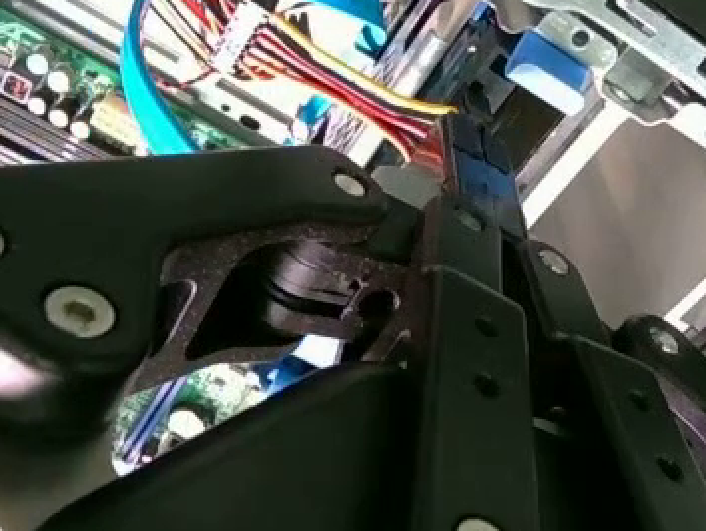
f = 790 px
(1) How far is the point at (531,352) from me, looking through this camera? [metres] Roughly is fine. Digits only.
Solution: 0.11
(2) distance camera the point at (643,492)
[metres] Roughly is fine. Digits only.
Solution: 0.08
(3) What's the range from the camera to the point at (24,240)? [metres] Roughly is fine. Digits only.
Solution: 0.08
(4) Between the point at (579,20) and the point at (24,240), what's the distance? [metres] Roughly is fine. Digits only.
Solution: 0.11
